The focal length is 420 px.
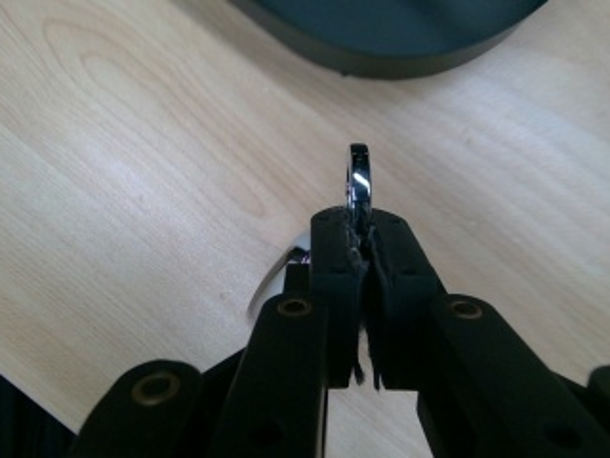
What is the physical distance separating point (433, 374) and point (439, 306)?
0.012m

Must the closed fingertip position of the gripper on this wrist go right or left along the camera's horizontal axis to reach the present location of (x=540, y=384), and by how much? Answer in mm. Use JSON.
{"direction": "right", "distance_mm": 18}

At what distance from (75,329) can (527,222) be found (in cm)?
20.4

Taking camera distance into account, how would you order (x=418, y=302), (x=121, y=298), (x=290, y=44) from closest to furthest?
(x=418, y=302) < (x=290, y=44) < (x=121, y=298)

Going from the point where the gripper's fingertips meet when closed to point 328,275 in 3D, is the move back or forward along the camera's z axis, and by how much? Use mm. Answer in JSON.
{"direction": "back", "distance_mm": 35}

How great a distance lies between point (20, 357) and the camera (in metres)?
0.192

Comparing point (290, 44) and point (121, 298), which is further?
point (121, 298)

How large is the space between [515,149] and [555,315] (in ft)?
0.242

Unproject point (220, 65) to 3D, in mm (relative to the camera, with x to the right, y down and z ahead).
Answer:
(-36, -69, 176)

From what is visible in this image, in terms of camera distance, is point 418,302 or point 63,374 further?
point 63,374

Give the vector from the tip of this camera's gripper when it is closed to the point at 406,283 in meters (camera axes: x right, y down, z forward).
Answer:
(0.005, 0.003, -0.037)

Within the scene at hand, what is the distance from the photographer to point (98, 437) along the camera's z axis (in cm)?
5.0

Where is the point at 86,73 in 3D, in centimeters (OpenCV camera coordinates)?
(-9.4, -6.7, 18.1)

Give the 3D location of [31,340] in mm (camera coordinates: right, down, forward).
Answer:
(-123, 51, 191)

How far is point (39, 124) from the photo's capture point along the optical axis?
18.4cm

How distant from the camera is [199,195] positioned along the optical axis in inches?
7.13

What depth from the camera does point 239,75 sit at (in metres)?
0.176

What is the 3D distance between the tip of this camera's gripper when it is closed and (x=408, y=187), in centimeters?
7.4

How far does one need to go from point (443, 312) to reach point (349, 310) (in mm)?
17

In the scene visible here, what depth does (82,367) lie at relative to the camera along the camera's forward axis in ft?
0.625

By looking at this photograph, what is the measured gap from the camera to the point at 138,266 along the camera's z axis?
18.5 centimetres

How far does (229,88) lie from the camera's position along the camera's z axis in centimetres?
17.7

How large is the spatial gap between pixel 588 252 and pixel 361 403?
4.64 inches

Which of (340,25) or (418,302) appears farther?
(340,25)

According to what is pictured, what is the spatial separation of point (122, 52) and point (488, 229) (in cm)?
17.4

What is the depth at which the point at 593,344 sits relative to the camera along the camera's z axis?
174 millimetres

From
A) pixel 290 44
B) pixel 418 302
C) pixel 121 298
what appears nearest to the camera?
pixel 418 302
